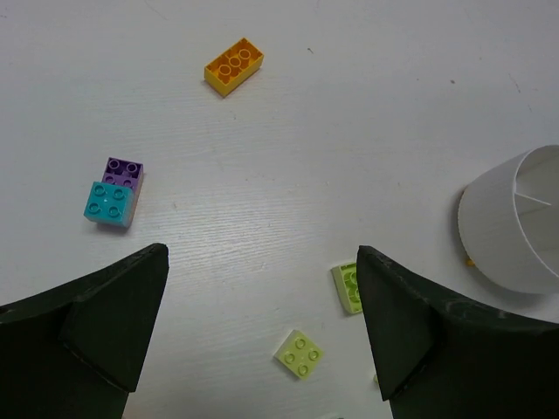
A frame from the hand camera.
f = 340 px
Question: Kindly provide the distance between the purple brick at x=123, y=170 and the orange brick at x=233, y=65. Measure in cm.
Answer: 16.2 cm

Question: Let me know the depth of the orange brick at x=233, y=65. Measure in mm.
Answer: 371 mm

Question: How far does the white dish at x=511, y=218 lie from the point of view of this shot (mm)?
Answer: 315 mm

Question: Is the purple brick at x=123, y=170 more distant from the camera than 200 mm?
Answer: Yep

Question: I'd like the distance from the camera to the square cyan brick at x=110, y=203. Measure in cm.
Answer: 29.1 cm

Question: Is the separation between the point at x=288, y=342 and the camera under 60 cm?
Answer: Yep

